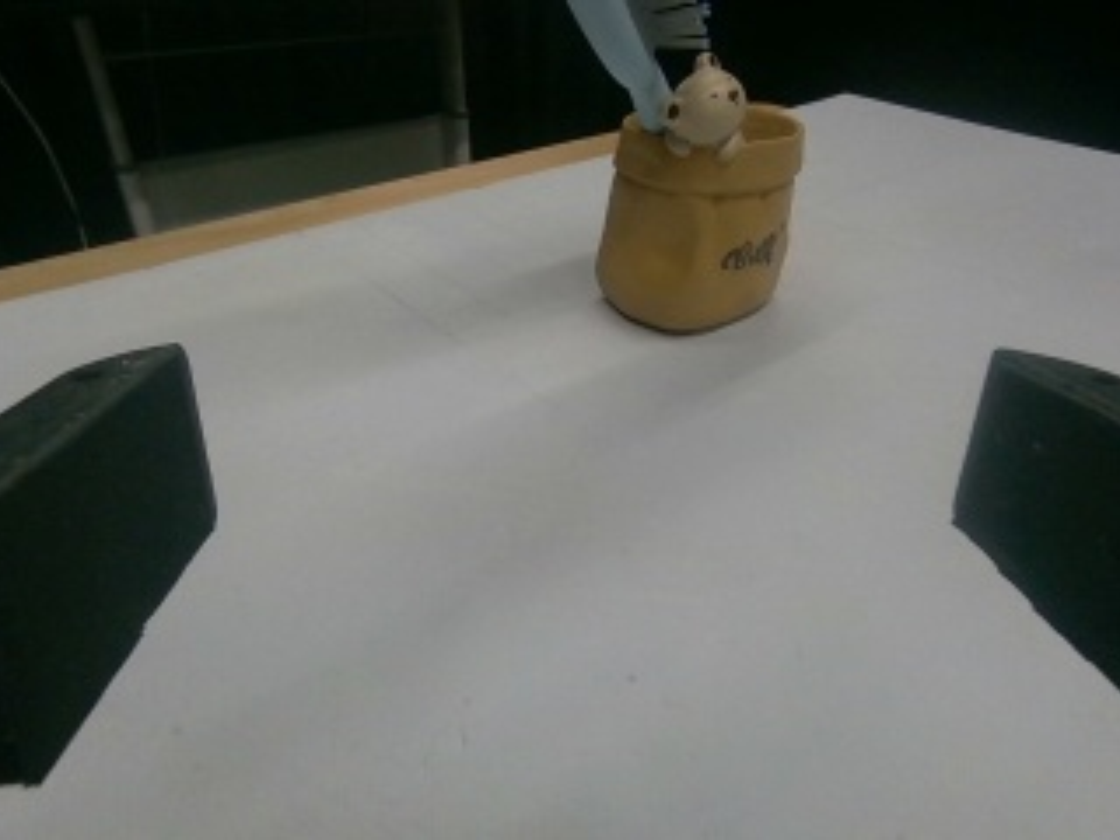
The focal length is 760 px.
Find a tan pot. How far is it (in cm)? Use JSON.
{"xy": [691, 250], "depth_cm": 30.1}
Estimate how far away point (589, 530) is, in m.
0.23
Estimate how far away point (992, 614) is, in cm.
20.0
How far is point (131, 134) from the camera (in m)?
1.48
